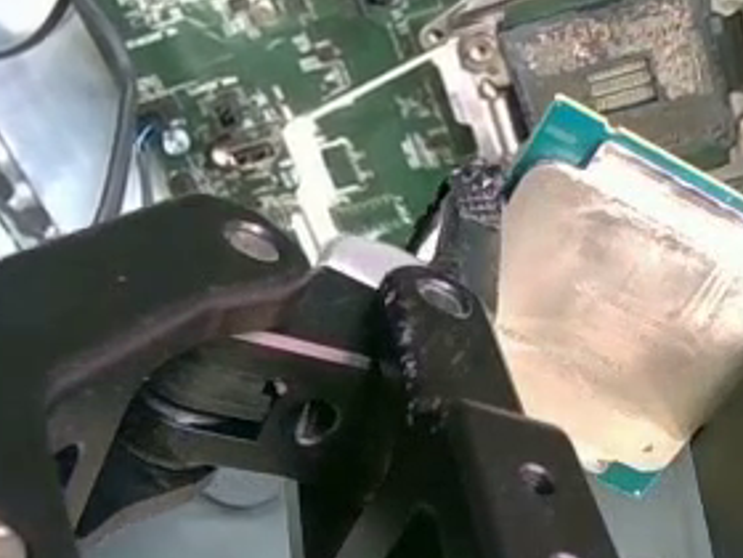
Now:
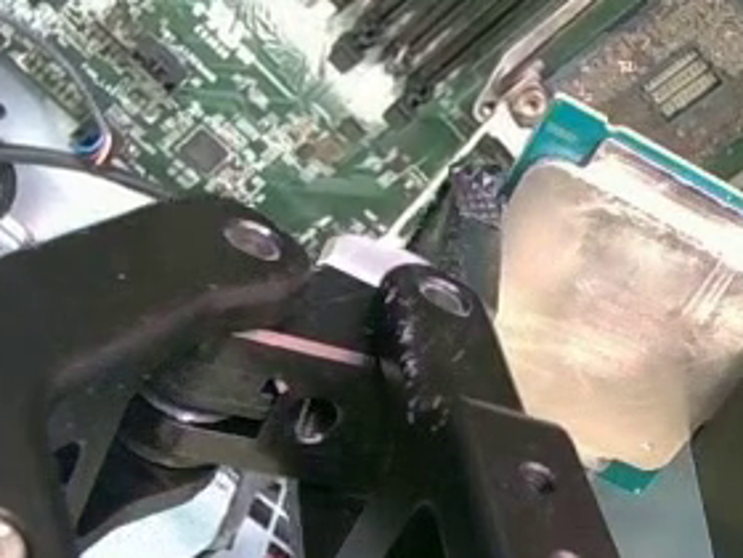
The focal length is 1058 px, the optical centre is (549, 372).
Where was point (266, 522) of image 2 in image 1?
hidden
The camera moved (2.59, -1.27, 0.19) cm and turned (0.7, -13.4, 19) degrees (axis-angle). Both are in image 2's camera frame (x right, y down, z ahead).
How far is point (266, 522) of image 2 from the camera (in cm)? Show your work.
Same point in image 1: hidden, so can't triangulate
Depth ~ 37.7 cm
